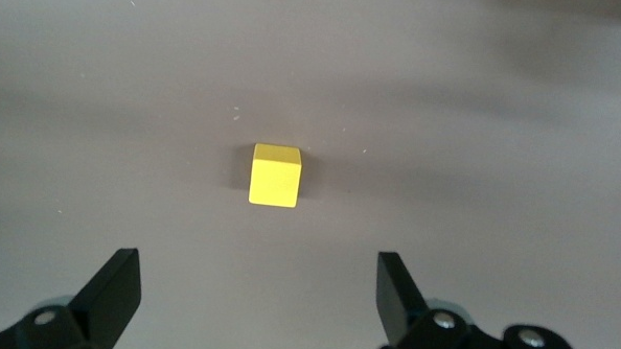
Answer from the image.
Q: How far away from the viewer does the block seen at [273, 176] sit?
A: 41.2 centimetres
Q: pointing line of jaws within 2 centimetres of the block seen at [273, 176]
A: no
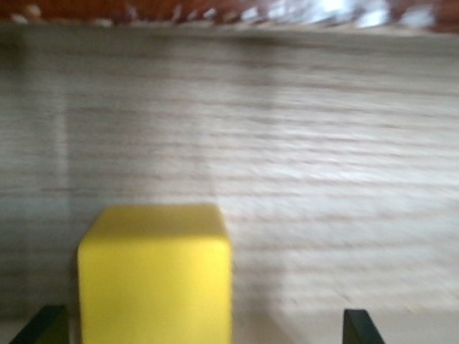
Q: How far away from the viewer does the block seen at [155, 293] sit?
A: 15.2 centimetres
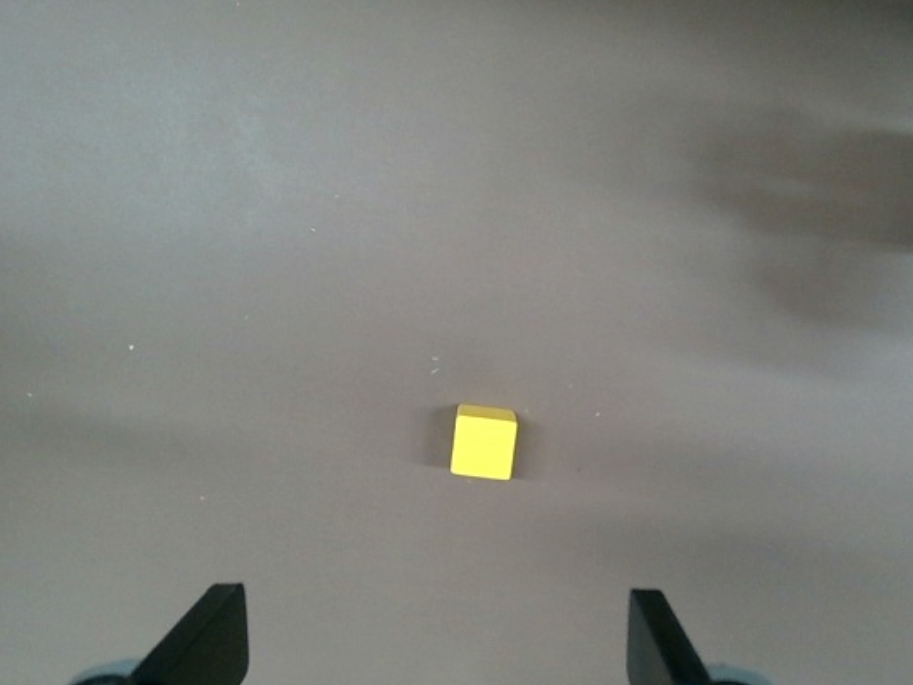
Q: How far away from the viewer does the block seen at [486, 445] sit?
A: 52.8 centimetres
